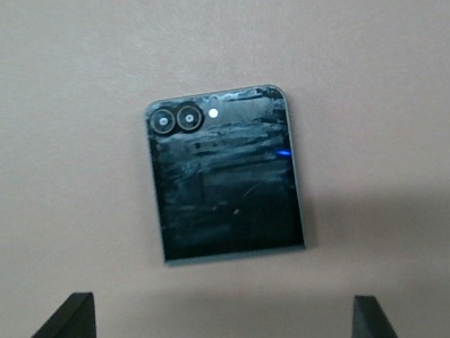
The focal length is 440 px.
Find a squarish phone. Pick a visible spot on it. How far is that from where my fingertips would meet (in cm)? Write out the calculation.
Where the fingertips would meet: pixel (227, 306), depth ≈ 16.4 cm
Squarish phone: pixel (226, 172), depth ≈ 22.3 cm
Forward = object depth − fingertip depth = 22.3 − 16.4 = 5.9 cm
Right of the fingertips ≈ -0.5 cm
Down from the fingertips ≈ -4.7 cm
Total distance = √(forward² + right² + down²) = √(5.9² + (-0.5)² + (-4.7)²) = 7.6 cm
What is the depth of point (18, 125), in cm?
24.2
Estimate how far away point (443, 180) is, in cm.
22.4
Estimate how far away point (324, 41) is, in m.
0.227
